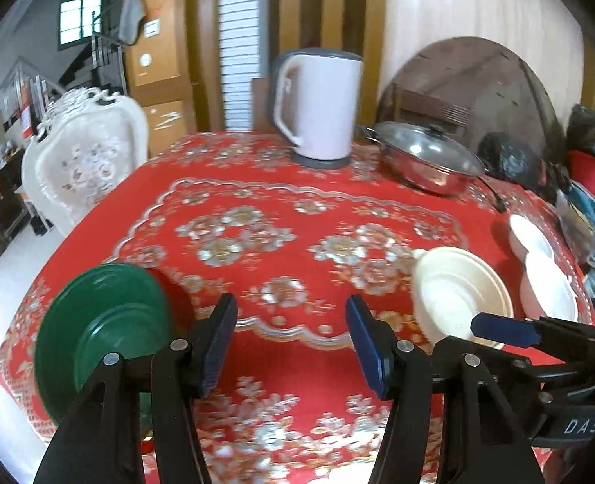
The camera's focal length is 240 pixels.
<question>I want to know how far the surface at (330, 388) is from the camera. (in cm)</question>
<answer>roughly 19.1 cm</answer>
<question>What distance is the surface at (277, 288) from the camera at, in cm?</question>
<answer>roughly 27.1 cm</answer>
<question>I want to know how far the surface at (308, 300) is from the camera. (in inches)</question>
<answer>roughly 10.3 in</answer>
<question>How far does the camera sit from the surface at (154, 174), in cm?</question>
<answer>roughly 46.4 cm</answer>
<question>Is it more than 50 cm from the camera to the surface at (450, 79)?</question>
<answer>yes</answer>
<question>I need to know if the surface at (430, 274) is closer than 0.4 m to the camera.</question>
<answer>yes</answer>
